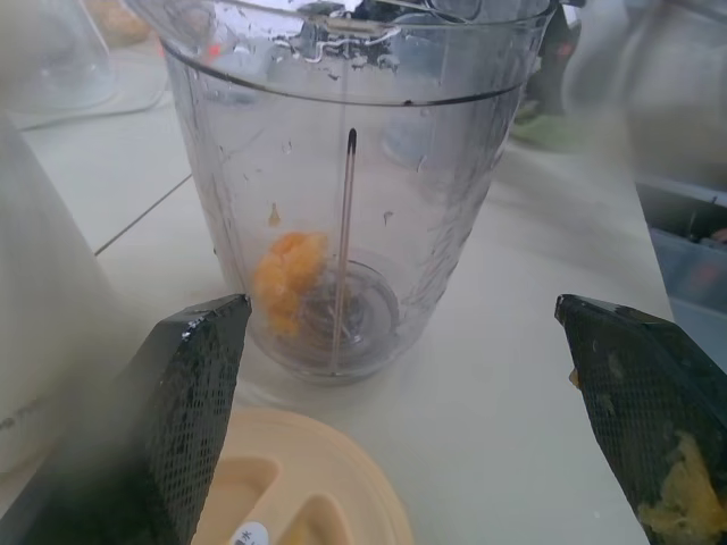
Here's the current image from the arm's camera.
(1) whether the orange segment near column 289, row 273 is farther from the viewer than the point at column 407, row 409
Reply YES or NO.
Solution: NO.
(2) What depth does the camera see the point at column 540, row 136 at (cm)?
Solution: 46
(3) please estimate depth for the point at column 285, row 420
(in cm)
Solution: 19
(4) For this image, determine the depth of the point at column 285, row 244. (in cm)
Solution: 16
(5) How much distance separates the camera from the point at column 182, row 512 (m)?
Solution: 0.06
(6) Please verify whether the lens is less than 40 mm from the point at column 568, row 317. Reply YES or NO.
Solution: NO.
